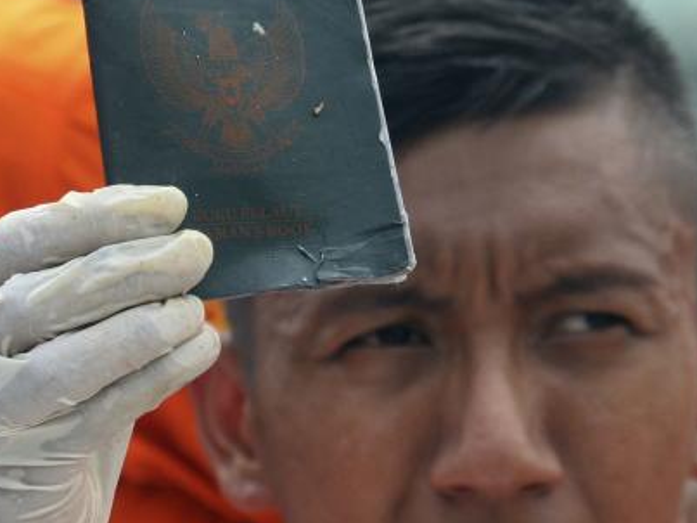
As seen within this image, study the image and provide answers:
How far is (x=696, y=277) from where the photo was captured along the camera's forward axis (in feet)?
9.11

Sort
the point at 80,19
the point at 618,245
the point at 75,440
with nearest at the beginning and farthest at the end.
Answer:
the point at 75,440, the point at 618,245, the point at 80,19

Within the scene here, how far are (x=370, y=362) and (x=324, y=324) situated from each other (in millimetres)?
74

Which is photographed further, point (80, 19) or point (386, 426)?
point (80, 19)

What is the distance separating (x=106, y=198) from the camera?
7.24ft

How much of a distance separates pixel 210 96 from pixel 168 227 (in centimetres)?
15

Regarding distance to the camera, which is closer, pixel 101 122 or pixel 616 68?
pixel 101 122

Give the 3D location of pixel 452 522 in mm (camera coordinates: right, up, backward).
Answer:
(113, -283, -2533)

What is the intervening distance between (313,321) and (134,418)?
45 centimetres

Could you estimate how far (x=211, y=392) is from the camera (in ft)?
9.62

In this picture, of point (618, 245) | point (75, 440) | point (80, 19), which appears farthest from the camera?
point (80, 19)

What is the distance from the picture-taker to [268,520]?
10.9 ft

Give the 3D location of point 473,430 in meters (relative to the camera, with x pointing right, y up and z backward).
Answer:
(0.13, -0.18, -2.49)

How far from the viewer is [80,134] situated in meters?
3.33

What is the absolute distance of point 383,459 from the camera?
2.58 meters

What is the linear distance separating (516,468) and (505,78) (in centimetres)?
50

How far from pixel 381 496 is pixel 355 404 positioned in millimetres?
109

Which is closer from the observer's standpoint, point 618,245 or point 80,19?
point 618,245

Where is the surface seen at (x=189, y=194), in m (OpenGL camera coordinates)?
(-0.15, 0.06, -2.25)

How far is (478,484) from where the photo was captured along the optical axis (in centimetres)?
248

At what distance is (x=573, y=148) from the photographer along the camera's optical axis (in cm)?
268

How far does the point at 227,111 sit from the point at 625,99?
0.70 metres

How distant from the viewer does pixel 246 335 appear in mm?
2844
